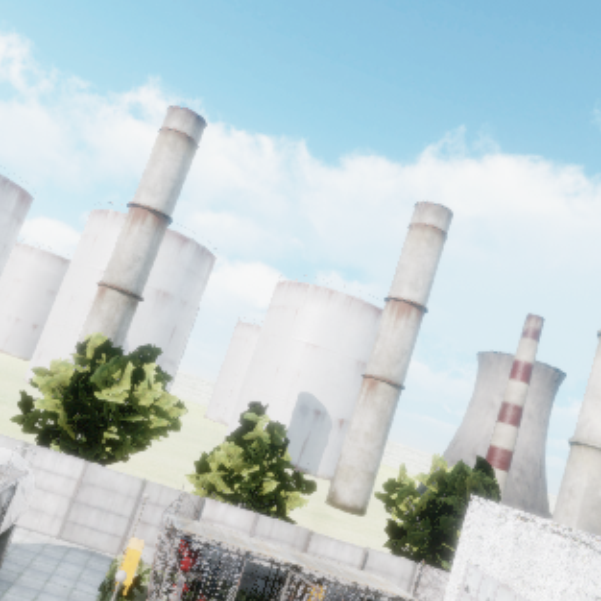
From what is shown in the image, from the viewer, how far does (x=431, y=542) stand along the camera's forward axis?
33.0 metres

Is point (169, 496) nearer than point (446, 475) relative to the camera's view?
Yes

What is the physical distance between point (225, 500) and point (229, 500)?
483mm

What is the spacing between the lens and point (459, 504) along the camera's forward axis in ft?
114

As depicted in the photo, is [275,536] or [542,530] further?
[275,536]

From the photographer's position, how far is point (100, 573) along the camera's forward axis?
26.1 meters

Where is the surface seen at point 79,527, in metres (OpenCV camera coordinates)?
(-10.52, 10.85, 28.90)

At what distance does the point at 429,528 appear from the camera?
34.9 metres

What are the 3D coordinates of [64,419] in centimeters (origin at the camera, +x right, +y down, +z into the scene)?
(-1203, 614, 3096)

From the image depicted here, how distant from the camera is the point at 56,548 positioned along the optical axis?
2735 cm

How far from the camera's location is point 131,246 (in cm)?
7616

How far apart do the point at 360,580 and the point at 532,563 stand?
7.10 m

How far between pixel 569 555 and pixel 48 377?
2573 centimetres

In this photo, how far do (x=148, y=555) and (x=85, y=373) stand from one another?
10.1m

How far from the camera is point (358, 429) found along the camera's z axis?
78.2m

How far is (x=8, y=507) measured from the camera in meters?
20.5

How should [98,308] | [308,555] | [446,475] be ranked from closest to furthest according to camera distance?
[308,555] → [446,475] → [98,308]

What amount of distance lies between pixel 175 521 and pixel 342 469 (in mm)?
54067

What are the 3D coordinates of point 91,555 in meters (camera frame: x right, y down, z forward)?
(-9.62, 11.79, 27.88)

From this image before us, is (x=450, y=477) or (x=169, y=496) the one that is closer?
(x=169, y=496)

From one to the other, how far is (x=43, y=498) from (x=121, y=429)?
524 centimetres

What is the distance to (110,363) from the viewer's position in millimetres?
33049

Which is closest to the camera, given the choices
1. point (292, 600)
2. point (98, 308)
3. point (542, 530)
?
point (542, 530)
